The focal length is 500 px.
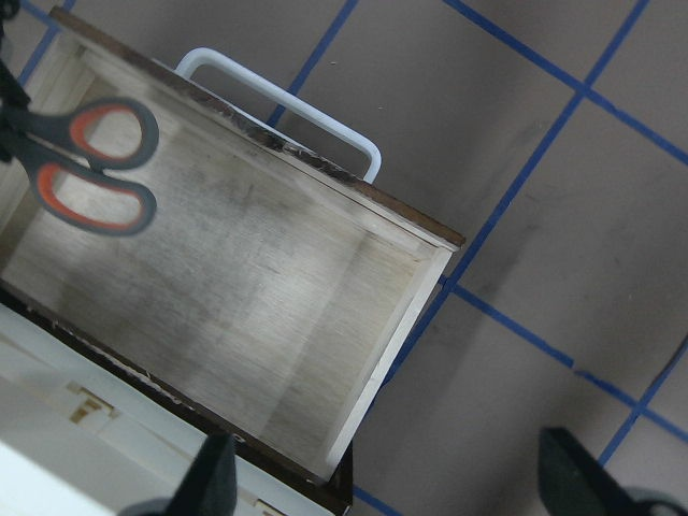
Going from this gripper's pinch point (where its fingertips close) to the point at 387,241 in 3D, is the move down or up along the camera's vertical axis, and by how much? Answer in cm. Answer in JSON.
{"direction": "up", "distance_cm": 7.1}

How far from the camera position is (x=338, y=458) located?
0.35 meters

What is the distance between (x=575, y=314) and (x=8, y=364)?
48.7cm

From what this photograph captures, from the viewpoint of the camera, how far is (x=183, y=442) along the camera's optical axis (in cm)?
29.4

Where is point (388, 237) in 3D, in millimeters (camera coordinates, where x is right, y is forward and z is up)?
(32, 382, 16)

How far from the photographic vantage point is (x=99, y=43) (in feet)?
1.10

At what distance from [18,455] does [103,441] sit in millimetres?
42

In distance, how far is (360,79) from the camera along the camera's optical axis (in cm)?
50.7

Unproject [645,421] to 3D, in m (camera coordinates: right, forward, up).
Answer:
(0.313, 0.520, -0.171)

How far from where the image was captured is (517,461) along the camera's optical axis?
0.53 metres

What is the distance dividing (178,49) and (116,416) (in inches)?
14.87

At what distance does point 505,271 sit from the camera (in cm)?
51.5

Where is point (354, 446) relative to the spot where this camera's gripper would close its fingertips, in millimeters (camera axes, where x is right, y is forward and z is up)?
(-3, 367, -141)

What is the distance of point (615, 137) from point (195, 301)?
43.8cm

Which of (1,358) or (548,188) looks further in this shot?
(548,188)

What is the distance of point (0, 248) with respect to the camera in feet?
1.33

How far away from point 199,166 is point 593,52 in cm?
40.4

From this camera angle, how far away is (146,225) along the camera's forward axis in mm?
400

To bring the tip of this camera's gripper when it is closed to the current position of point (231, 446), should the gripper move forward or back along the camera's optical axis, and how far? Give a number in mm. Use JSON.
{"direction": "back", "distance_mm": 18}

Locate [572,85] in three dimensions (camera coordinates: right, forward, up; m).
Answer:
(0.229, 0.505, 0.175)

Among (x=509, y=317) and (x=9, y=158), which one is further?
(x=509, y=317)

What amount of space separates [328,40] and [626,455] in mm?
529

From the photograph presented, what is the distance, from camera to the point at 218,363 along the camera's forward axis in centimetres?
40.2

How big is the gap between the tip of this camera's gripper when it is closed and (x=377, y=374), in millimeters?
196

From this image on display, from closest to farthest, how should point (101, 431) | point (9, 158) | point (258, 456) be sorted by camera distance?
point (101, 431) < point (258, 456) < point (9, 158)

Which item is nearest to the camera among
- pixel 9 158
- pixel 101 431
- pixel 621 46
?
pixel 101 431

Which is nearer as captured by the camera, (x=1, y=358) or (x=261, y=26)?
(x=1, y=358)
